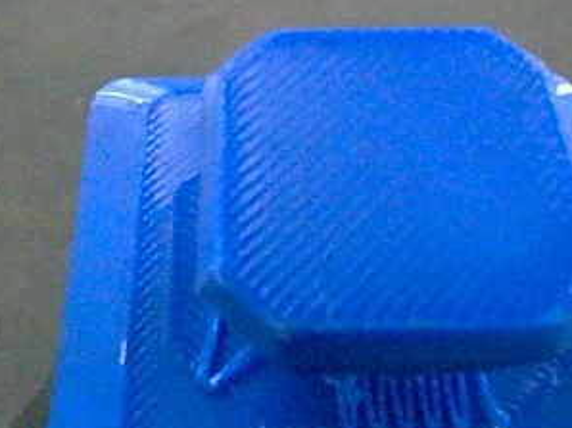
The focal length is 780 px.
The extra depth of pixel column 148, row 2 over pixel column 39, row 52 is 12.7 centimeters.
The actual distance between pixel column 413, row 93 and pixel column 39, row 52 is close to 74.6 centimeters.
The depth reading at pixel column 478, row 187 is 6.7 centimeters.
